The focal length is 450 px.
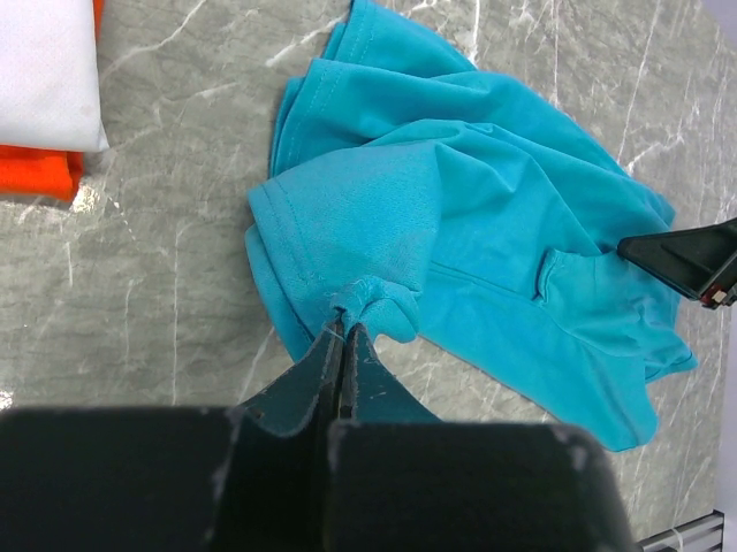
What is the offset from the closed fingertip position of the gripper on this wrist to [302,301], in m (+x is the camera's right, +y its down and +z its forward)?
(-0.021, -0.008, 0.038)

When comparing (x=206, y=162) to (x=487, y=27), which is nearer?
(x=206, y=162)

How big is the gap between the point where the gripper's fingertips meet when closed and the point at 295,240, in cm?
6.5

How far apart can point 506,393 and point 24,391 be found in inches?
13.23

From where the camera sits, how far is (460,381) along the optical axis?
355 millimetres

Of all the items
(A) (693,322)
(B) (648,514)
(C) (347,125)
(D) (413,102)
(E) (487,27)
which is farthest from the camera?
(A) (693,322)

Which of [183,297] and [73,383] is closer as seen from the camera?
[73,383]

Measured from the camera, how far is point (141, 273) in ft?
0.735

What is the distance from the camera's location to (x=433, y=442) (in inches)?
1.28

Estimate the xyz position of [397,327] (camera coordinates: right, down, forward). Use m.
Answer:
(0.012, 0.018, 0.168)

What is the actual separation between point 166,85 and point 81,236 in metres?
0.087

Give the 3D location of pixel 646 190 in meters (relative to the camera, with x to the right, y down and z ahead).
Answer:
(0.284, -0.090, 0.453)

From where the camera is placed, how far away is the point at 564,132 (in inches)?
15.36

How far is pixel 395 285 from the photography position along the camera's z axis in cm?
16.8

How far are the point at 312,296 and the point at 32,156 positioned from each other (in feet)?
0.401

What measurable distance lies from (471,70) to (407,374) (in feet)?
0.731

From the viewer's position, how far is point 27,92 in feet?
0.511

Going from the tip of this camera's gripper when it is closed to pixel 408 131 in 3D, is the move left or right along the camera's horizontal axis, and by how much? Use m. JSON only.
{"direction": "right", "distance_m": 0.032}

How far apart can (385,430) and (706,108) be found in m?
0.790

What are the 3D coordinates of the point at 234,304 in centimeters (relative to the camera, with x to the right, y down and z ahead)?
(-7.4, 1.4, 25.1)

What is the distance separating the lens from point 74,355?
0.209m

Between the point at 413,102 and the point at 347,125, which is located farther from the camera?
the point at 413,102

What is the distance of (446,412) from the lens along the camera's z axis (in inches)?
13.70

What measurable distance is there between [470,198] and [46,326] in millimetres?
255

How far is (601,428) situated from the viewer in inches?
17.87

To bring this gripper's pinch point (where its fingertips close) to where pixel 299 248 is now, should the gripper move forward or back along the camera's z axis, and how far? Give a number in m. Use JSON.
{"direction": "forward", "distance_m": 0.048}

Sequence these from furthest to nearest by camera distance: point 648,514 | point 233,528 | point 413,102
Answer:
point 648,514
point 413,102
point 233,528
